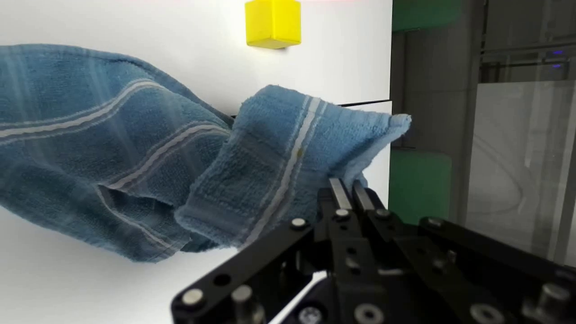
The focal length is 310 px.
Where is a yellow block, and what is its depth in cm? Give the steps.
Location: (272, 25)
Endpoints: (245, 24), (300, 24)
Span in pixels = 300 - 245 = 55 px
Actual span ≈ 6.6 cm
Depth = focal length × actual span / span in pixels = 310 × 6.6 / 55 = 37.2 cm
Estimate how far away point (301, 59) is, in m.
0.456
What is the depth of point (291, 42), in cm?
37.5
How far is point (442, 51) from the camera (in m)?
1.435
